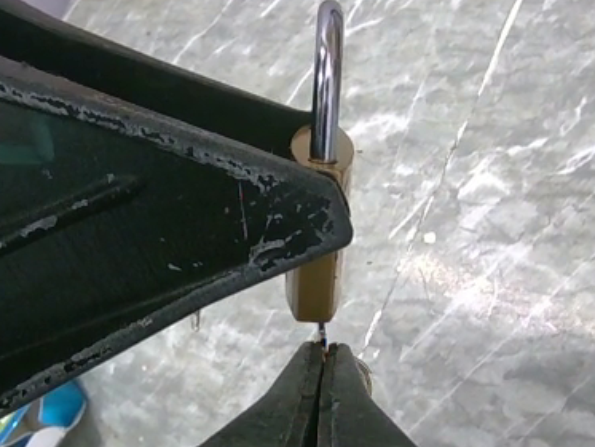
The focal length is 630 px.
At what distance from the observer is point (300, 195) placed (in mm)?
106

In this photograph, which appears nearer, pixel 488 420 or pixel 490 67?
pixel 488 420

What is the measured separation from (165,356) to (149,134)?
1.032 ft

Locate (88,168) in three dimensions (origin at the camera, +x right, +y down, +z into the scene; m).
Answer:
(-0.032, -0.008, 0.102)

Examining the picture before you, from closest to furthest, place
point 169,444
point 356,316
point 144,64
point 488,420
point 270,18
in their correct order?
point 144,64, point 488,420, point 356,316, point 169,444, point 270,18

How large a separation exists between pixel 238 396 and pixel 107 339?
0.25 metres

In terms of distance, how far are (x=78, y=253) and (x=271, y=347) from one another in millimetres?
243

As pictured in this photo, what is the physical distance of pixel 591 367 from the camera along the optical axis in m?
0.23

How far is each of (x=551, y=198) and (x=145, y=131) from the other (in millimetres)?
214

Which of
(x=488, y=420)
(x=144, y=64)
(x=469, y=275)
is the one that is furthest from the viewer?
(x=469, y=275)

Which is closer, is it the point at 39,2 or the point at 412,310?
the point at 412,310

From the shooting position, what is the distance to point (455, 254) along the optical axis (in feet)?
0.94

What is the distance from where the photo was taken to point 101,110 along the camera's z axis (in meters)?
0.10

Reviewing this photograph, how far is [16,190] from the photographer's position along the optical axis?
0.332 feet

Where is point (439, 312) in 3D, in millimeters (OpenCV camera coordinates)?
(65, 41, 282)

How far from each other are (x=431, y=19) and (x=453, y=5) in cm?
1.4

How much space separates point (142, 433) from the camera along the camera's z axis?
15.05 inches

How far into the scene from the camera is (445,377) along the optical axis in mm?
269

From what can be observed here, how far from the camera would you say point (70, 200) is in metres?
0.10

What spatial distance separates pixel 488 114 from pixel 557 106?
1.32 inches

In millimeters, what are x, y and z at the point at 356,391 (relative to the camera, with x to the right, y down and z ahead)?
(10, 29, 107)

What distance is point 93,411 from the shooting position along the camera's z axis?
1.380 ft

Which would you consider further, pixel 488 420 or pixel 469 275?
pixel 469 275
